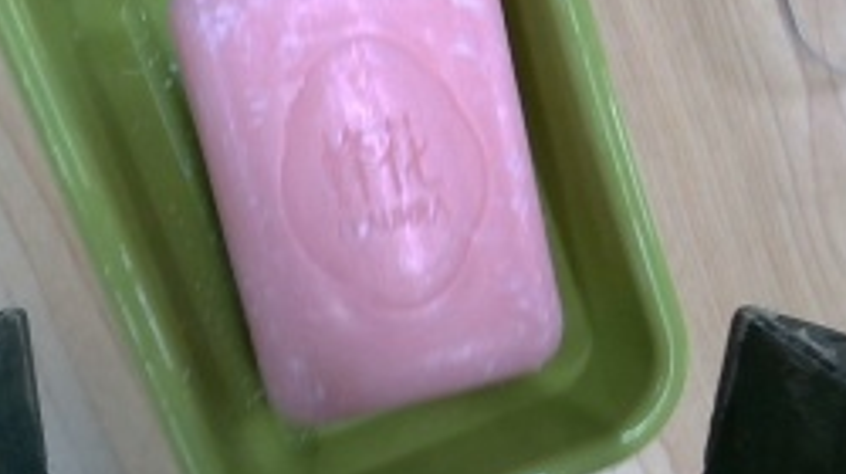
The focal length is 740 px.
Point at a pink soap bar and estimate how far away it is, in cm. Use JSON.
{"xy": [343, 45], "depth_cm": 10.6}
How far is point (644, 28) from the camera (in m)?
0.16
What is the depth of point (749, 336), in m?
0.09
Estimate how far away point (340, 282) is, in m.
0.11
